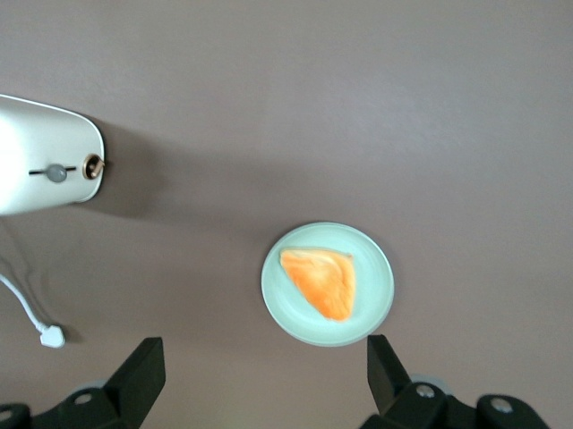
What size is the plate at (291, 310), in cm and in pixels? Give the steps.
Physical size ~ 20.3 cm
Edge pixels: (261, 284), (393, 284)
Size in the image = 393 - 261 = 132 px
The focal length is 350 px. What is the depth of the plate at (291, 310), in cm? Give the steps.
Distance from the camera = focal length * physical size / size in the image = 350 * 20.3 / 132 = 53.8 cm
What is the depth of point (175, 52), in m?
0.502
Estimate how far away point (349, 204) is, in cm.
52.2
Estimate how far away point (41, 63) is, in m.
0.524
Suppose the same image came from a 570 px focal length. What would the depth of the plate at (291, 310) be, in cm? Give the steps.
Distance from the camera = focal length * physical size / size in the image = 570 * 20.3 / 132 = 87.7 cm
